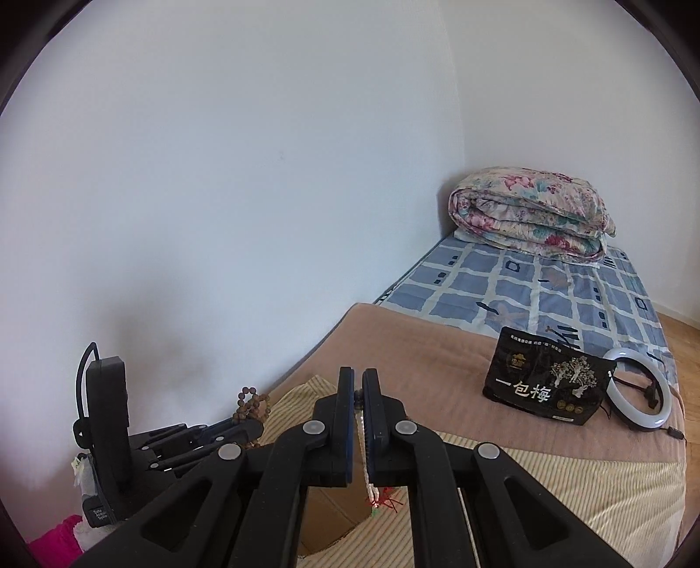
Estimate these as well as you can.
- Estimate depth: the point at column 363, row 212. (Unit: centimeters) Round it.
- 66 cm
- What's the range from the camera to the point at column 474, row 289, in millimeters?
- 770 mm
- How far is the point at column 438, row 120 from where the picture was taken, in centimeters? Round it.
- 88 cm
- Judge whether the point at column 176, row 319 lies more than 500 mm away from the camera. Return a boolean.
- false
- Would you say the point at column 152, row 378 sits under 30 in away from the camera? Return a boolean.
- true
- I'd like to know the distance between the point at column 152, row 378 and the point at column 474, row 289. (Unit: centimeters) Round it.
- 84 cm
